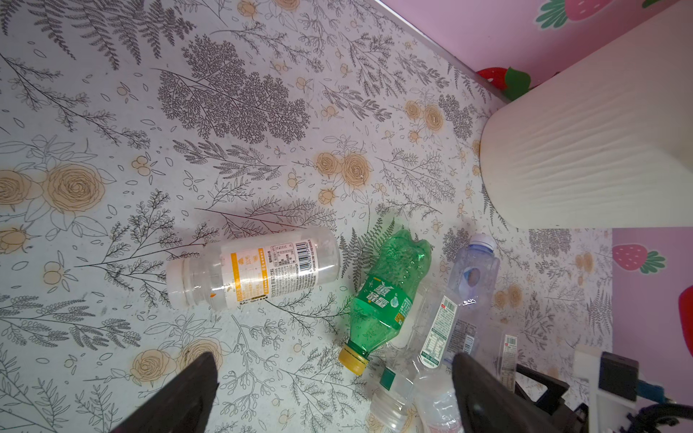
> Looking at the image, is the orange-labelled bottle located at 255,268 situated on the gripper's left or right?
Left.
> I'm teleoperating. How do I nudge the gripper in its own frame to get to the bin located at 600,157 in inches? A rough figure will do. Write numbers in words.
Right twelve inches, then up one inch, then forward nine inches.
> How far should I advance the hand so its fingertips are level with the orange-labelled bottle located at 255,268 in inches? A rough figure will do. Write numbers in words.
Four inches.
